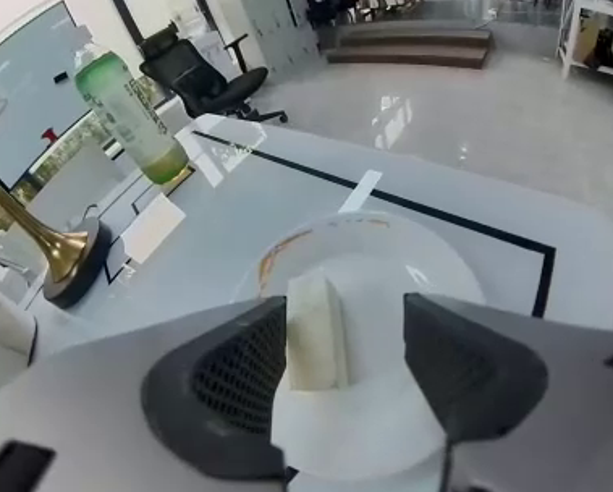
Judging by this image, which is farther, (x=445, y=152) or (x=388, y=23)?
(x=388, y=23)

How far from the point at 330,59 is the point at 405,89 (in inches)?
52.59

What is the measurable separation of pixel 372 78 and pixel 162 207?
2427 millimetres

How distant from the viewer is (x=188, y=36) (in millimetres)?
1644

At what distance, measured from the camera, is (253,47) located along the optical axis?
2.224m

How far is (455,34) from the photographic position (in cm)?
155.9

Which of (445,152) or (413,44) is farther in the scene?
(413,44)

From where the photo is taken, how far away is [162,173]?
30.6 cm

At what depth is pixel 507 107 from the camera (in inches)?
47.47

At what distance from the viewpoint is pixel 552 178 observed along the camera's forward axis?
895 millimetres

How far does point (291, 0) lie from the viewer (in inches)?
78.30

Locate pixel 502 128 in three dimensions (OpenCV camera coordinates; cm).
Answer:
(128.1, -70.5, 115.5)

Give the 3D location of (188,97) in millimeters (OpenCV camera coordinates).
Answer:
(-896, -1009, 1486)

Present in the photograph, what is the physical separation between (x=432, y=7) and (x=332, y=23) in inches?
58.02

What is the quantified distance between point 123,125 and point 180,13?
7.970ft

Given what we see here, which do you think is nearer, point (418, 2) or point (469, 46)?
point (469, 46)

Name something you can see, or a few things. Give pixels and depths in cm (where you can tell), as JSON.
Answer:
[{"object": "brass-stemmed lamp", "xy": [39, 238]}, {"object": "green bottle", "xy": [128, 117], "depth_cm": 23.0}, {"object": "plate", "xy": [387, 248]}, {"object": "pale food", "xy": [311, 334]}, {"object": "table", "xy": [225, 214]}]

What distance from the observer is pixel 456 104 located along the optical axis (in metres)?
1.395
